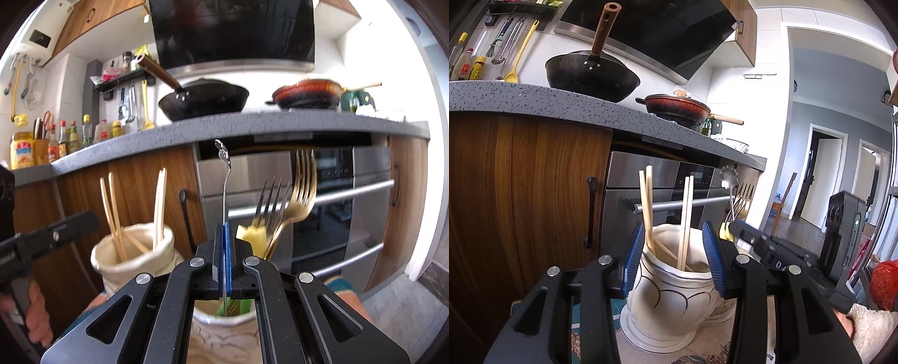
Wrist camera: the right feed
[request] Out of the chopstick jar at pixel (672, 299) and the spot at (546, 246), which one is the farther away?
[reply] The spot at (546, 246) is deeper.
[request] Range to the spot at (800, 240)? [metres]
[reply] I'd estimate 1.973 metres.
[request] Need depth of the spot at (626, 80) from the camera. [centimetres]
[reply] Somewhere near 48.3 centimetres.
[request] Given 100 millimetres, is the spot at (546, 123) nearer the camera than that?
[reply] No.
